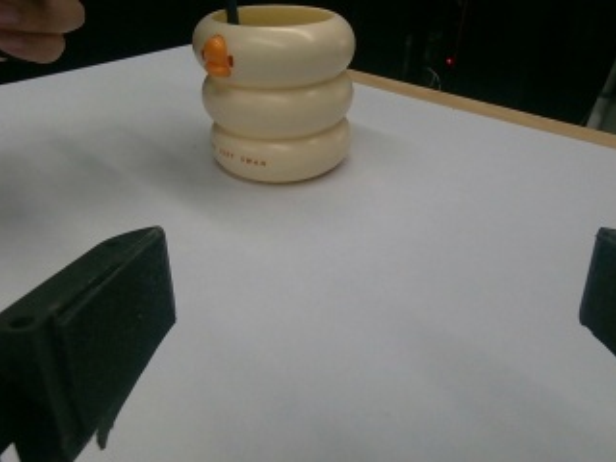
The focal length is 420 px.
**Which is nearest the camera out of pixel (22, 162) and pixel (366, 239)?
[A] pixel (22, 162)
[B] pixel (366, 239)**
B

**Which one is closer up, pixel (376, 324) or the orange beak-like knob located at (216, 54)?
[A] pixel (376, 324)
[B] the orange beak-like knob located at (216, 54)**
A

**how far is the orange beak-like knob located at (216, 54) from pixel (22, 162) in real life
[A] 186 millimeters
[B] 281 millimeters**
A

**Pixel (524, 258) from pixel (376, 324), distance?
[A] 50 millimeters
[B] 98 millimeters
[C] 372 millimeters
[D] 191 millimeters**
B

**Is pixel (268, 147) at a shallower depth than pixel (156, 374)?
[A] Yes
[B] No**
B

